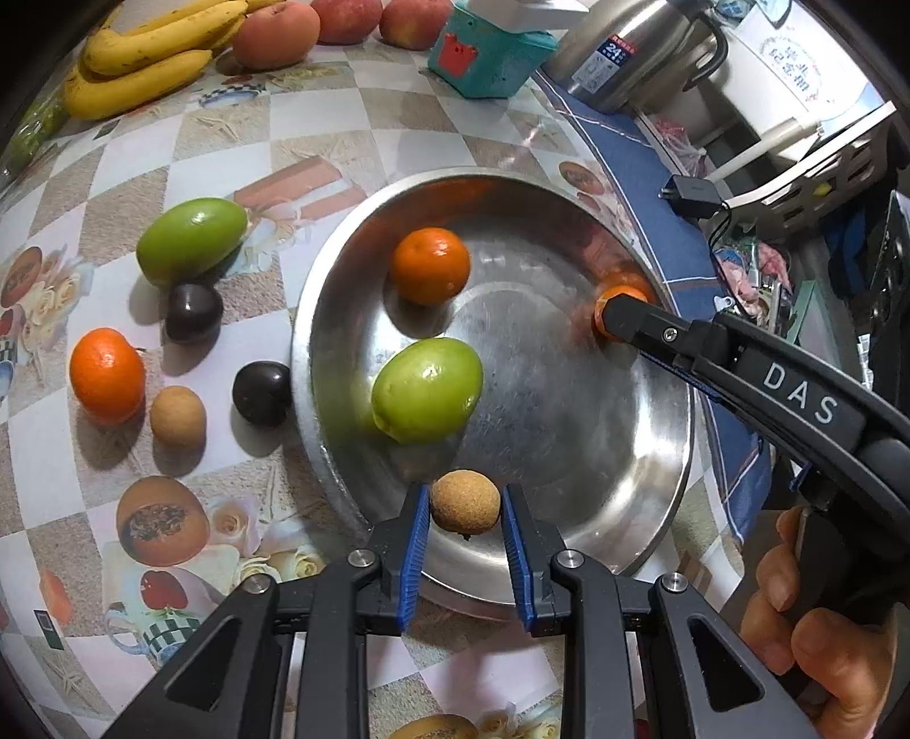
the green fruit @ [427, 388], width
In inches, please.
1.7 in
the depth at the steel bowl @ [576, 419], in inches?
7.7 in
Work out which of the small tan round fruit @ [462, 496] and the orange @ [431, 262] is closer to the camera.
the small tan round fruit
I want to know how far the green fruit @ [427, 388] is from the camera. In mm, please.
129 mm
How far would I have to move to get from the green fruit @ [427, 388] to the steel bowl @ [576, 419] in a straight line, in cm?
10.5 cm
